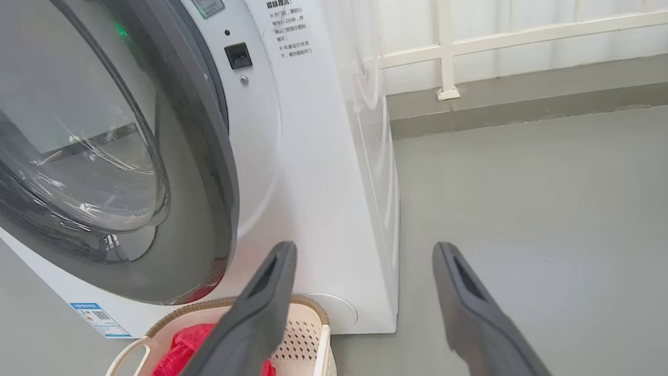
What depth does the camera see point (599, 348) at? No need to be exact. I'd estimate 44 cm.
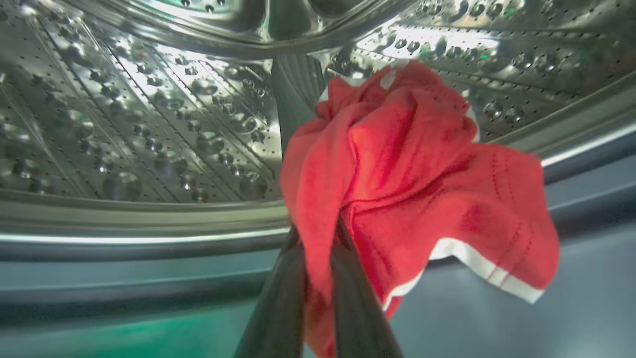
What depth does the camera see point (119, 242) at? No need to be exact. I'd estimate 12 cm.
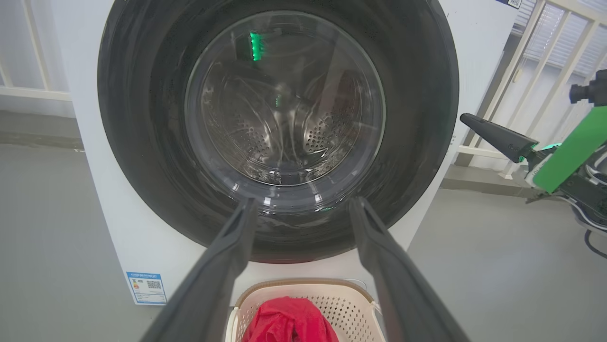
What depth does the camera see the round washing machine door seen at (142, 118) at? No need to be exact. I'd estimate 29 cm.
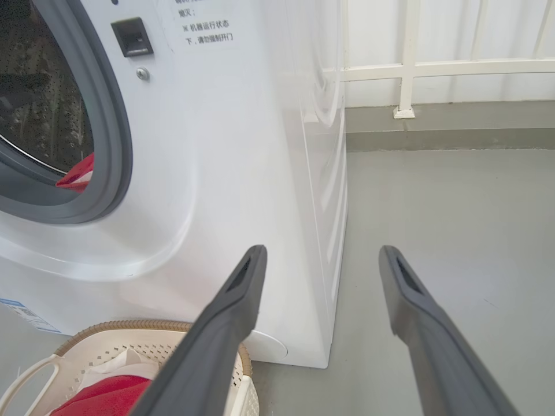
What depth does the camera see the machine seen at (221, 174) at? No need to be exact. I'd estimate 21 cm.
